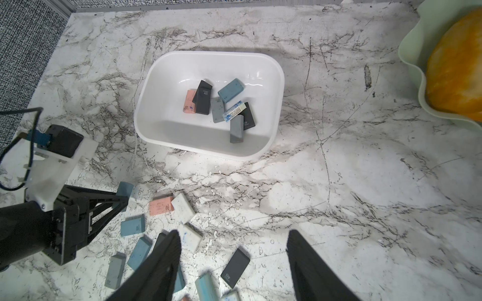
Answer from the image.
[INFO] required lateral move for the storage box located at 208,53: left
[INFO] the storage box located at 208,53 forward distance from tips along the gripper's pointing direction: 26.6 centimeters
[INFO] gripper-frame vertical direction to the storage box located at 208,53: up
